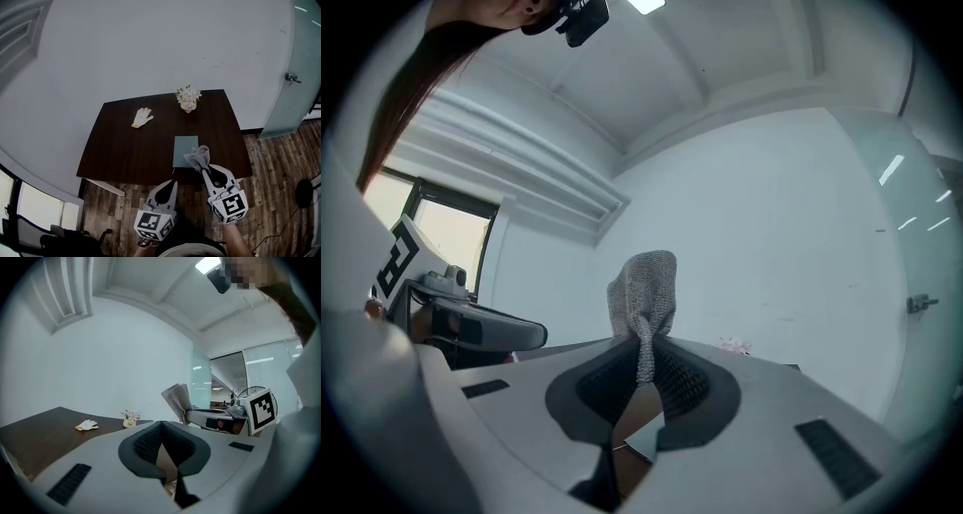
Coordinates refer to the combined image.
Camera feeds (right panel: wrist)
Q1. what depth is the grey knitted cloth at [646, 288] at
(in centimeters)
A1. roughly 11.9 centimeters

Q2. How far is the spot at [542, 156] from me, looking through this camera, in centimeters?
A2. roughly 100.9 centimeters

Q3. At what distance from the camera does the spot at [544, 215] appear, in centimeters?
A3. roughly 139.3 centimeters

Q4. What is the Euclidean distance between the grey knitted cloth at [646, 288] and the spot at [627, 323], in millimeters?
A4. roughly 32 millimeters

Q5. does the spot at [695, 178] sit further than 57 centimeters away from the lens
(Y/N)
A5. Y

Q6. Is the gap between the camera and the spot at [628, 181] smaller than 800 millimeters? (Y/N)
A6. N

